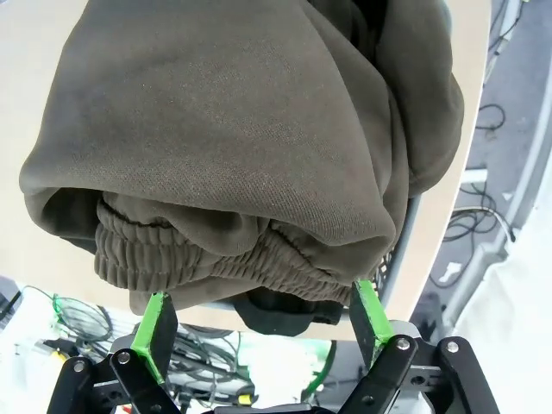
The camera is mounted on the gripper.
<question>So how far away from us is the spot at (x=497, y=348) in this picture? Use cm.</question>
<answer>119.2</answer>
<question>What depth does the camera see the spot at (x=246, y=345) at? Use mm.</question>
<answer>788</answer>
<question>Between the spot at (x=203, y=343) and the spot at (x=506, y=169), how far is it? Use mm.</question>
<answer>1475</answer>
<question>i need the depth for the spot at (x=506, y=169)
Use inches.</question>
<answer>47.1</answer>
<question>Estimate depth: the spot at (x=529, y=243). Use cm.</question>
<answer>114.7</answer>
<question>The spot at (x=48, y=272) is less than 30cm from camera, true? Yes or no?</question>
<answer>No</answer>
